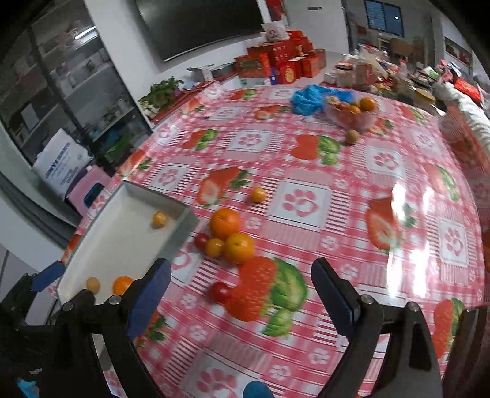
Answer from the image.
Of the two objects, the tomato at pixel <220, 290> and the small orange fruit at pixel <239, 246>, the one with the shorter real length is the tomato.
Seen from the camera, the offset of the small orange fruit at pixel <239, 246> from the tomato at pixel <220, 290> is 19 mm to the right, 46 mm up and 10 mm forward.
